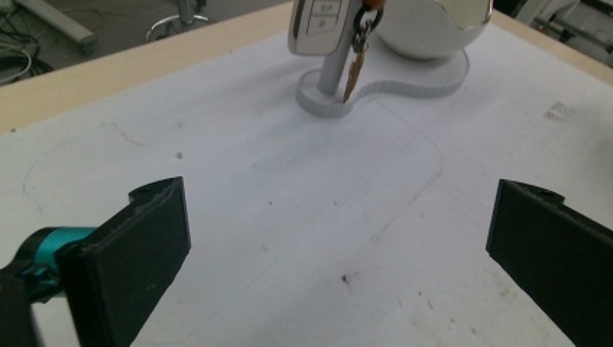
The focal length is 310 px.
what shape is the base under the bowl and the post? it's a flat, curvy shape with rounded ends and a narrower middle.
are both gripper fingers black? yes, both of them are black.
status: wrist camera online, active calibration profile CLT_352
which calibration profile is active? CLT_352
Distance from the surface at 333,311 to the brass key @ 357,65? 18.9 centimeters
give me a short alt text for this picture keys hanging on a stand on a white table
